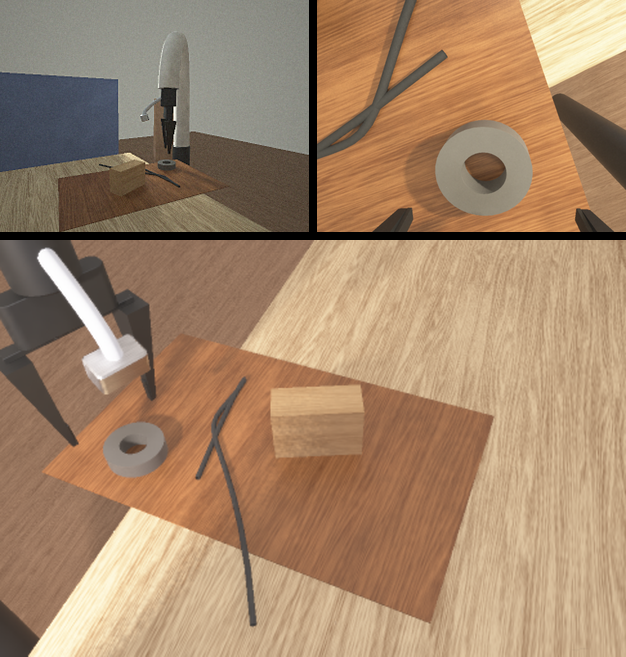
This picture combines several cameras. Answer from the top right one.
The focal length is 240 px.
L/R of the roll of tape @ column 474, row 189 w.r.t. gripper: left
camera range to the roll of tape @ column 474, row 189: 18 cm
